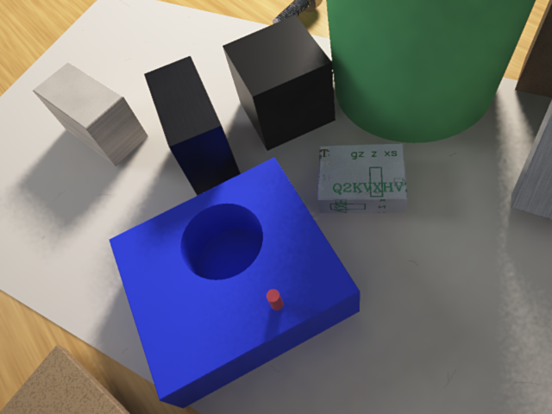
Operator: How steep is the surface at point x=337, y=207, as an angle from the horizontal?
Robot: 90°
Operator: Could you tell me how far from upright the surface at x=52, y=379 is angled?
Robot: 76°
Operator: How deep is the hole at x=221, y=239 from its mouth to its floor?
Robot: 3 cm
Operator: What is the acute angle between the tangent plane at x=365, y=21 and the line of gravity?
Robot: 1°
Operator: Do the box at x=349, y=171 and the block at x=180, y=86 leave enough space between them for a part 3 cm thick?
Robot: yes
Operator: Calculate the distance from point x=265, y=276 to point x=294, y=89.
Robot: 12 cm
